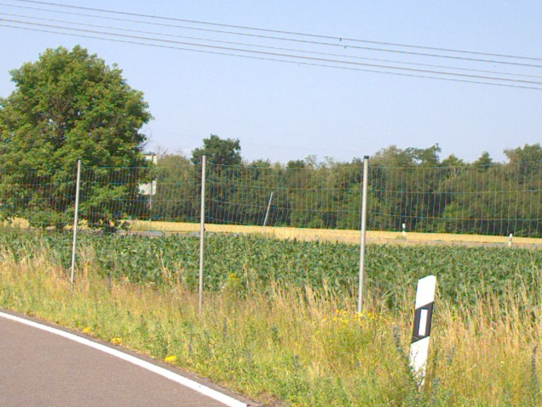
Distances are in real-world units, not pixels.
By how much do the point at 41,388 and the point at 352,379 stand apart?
2.54 m

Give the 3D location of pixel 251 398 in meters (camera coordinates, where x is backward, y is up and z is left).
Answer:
(-16.29, -1.50, 0.15)

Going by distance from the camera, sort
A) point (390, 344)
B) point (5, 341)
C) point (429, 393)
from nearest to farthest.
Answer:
point (429, 393) < point (390, 344) < point (5, 341)

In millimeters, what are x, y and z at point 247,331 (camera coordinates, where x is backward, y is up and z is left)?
(-21600, -1311, 247)

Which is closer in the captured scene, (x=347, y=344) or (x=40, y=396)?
(x=40, y=396)

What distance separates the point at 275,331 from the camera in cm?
2082

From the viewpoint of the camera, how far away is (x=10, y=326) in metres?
24.1

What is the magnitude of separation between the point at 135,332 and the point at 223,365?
3.86m

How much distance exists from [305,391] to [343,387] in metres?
0.51

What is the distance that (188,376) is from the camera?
18019 millimetres

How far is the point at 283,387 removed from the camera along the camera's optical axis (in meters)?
16.4

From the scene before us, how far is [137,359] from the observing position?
64.8 ft

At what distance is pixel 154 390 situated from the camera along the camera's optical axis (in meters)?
17.0

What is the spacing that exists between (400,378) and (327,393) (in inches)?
34.1

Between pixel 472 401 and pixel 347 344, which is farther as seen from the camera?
pixel 347 344

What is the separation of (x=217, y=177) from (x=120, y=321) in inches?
76.3

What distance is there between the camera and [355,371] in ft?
58.1

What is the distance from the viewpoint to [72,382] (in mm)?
17795

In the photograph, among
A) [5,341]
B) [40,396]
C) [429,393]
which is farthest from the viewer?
[5,341]

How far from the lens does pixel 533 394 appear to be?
46.4 feet

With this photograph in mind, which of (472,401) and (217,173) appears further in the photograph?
(217,173)

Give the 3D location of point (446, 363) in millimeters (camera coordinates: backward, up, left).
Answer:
(-14841, -1127, -1241)

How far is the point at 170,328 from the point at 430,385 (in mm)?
7567
